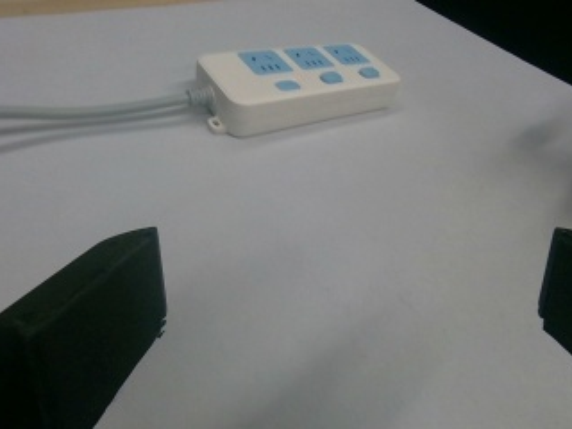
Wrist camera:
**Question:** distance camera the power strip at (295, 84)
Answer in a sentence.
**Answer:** Looking through the camera, the power strip at (295, 84) is about 28.9 centimeters away.

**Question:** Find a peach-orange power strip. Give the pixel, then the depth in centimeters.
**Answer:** The camera can't see the peach-orange power strip from here.

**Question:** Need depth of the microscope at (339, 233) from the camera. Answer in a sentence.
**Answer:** I can't find the microscope in this picture.

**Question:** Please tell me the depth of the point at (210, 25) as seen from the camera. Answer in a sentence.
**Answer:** The point at (210, 25) sits 39.1 centimeters from the camera.

